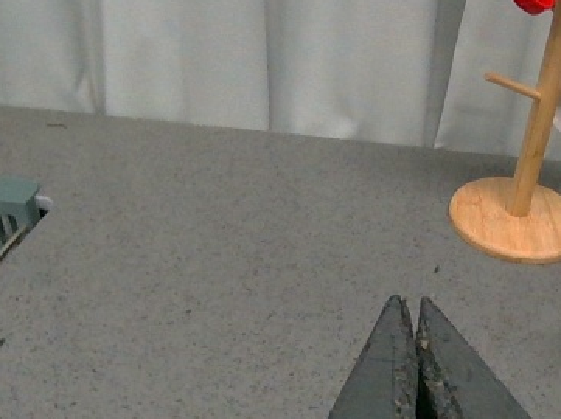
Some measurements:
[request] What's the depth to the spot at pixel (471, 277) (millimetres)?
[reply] 532mm or so.
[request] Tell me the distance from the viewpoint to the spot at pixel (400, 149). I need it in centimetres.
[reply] 71.4cm, roughly.
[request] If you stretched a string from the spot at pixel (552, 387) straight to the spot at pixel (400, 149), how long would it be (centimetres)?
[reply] About 34.8cm, straight-line.
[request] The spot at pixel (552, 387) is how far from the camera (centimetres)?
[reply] 43.4cm from the camera.
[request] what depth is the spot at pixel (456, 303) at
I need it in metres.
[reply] About 0.505m.
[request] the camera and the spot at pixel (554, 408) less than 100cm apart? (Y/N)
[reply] Y
